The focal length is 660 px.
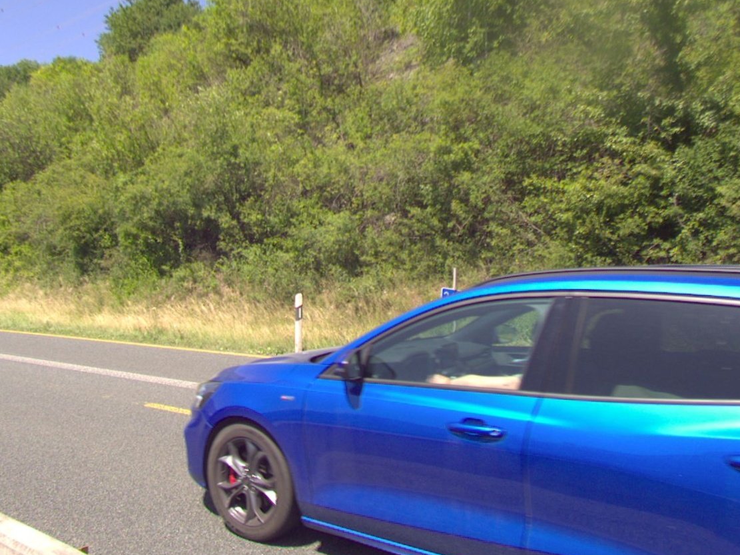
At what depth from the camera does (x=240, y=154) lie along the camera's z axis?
1635cm

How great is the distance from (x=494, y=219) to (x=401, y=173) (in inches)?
96.9

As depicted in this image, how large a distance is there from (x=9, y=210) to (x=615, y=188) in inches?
900

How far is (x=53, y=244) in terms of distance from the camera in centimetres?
2129

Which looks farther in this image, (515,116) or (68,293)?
(68,293)

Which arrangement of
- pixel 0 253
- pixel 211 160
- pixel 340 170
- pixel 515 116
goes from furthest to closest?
1. pixel 0 253
2. pixel 211 160
3. pixel 340 170
4. pixel 515 116

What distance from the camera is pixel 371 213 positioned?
15.8 m

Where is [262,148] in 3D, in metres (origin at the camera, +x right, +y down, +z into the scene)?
(-2.97, -3.47, 18.08)

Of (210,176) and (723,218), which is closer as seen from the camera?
(723,218)

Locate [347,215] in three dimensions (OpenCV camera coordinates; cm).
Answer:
(-52, -132, 1449)

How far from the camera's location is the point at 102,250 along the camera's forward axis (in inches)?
803

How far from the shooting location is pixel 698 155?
37.1ft

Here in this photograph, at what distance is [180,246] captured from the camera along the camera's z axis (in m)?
17.3

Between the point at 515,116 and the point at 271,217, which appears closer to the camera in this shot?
the point at 515,116

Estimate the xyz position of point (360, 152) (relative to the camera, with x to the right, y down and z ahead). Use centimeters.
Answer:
(-26, -294, 1621)

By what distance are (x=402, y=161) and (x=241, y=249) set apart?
15.4 ft

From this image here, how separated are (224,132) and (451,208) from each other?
6.55 m

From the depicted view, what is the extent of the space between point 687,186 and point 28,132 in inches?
1018

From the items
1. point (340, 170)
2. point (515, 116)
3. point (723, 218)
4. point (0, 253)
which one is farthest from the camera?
point (0, 253)

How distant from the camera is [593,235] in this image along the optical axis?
1221 cm

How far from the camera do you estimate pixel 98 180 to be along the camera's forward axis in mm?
21103

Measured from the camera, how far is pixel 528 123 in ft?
42.9

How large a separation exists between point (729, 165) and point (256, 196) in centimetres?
1033
